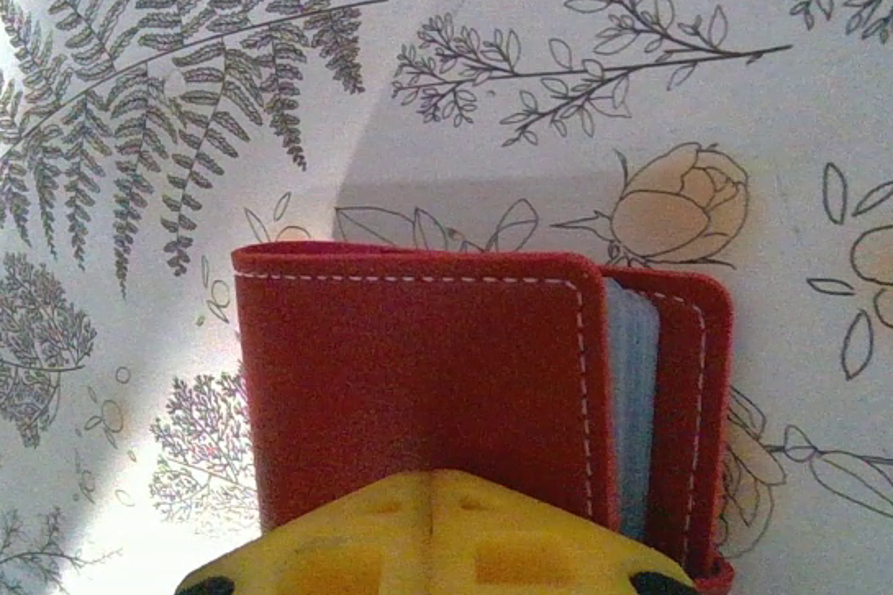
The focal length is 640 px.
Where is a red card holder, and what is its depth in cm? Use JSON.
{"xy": [394, 361], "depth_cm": 9.4}
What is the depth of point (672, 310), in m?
0.087
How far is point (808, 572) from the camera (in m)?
0.087
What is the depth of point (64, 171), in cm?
16.6
